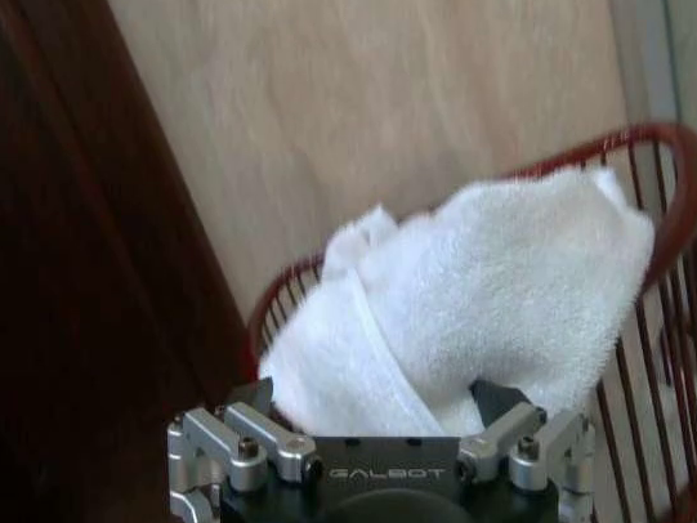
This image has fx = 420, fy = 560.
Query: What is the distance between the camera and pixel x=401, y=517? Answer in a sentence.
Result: It's roughly 4.4 inches from the lens.
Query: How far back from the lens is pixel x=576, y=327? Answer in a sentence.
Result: Its depth is about 8.0 inches.
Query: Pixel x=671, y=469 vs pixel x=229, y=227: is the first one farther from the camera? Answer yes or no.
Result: No.
